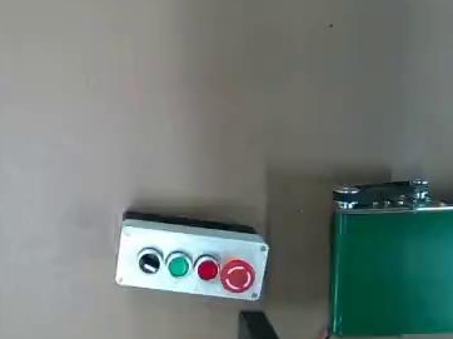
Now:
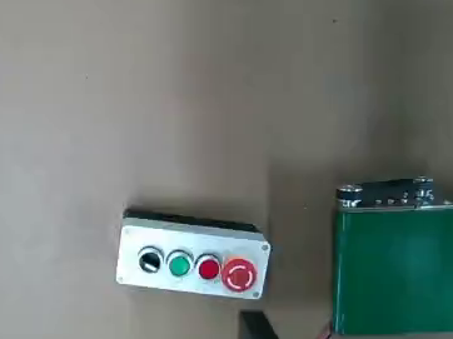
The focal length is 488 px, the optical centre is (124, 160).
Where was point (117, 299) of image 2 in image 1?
[116, 300]
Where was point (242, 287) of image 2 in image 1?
[240, 287]
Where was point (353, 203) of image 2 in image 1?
[350, 204]
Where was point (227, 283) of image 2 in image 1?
[225, 284]
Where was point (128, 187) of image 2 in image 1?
[127, 189]
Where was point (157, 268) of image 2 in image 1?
[156, 269]
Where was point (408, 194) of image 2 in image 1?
[404, 196]
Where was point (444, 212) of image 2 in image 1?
[441, 213]
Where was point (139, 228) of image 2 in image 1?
[139, 229]
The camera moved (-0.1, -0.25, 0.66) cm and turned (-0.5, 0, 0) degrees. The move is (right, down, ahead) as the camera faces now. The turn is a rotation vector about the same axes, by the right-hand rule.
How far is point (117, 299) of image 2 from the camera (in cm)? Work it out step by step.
Same point in image 1: (116, 300)
Lens distortion: small
With the camera's turn undone = (116, 300) rotated by (0.5, 0, 0) degrees = (116, 295)
Shift in y = 295 - 299 = -4 px, too small to triangulate
Depth by eye ~ 63.6 cm
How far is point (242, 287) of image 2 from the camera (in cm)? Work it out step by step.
Same point in image 1: (240, 287)
Lens distortion: small
With the camera's turn undone = (240, 287) rotated by (0.5, 0, 0) degrees = (240, 282)
Shift in y = 282 - 287 = -5 px, too small to triangulate
Depth by eye ~ 53.8 cm
